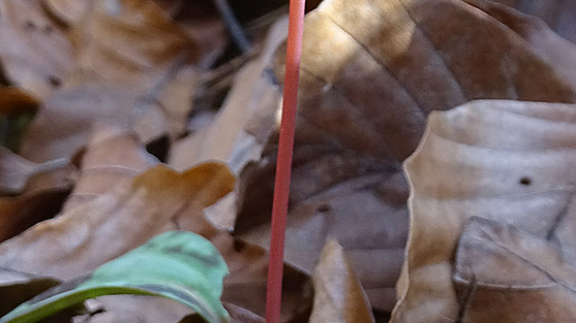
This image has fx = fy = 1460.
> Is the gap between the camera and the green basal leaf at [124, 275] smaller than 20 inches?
yes
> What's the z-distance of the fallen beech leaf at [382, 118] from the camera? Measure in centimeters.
around 20.9 centimeters
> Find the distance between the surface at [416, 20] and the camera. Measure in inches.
around 8.1 inches
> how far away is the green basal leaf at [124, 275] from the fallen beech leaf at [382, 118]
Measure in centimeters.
around 4.6 centimeters
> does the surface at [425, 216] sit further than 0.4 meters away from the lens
no
